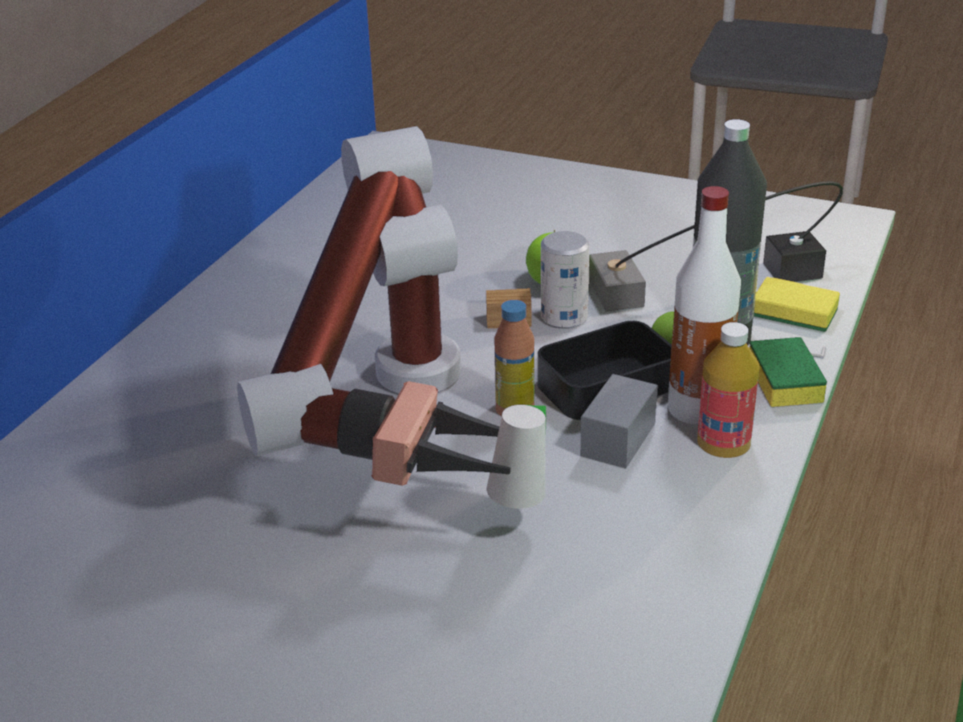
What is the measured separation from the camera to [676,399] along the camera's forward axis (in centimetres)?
164.0

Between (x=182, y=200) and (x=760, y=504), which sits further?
(x=182, y=200)

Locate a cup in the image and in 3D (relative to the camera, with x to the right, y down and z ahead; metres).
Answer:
(521, 457), at (0.043, 0.104, 1.414)

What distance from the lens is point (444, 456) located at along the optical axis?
4.643 feet

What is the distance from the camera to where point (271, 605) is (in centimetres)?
139.1

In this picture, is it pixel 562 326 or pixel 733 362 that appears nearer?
pixel 733 362

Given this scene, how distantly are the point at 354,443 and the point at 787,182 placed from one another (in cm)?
253.8

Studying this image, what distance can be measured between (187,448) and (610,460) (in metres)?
0.519

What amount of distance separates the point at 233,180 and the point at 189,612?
840mm

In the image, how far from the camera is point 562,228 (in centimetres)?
208.8

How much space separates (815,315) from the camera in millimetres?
1805

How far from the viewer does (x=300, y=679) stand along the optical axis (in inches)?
51.31

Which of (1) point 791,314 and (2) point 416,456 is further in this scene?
(1) point 791,314

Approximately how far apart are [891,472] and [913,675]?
54.5 cm

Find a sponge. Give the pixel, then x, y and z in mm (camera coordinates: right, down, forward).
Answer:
[796, 304], at (434, -78, 1820)

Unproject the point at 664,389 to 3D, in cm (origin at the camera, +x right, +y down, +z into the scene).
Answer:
(23.4, 3.7, 169.4)

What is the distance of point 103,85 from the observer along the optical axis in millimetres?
4447

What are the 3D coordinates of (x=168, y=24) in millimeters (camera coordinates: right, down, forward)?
(-1170, -1261, 4943)

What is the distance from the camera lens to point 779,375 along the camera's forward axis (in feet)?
5.470
